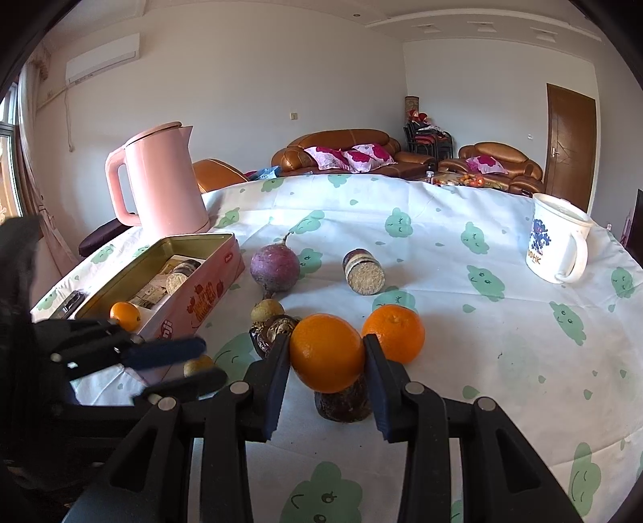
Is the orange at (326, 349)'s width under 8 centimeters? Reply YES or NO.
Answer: YES
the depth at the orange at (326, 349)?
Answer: Roughly 10.2 centimeters
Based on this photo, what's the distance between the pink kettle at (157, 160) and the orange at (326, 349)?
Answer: Roughly 42.2 centimeters
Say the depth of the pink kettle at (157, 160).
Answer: Roughly 31.3 centimeters
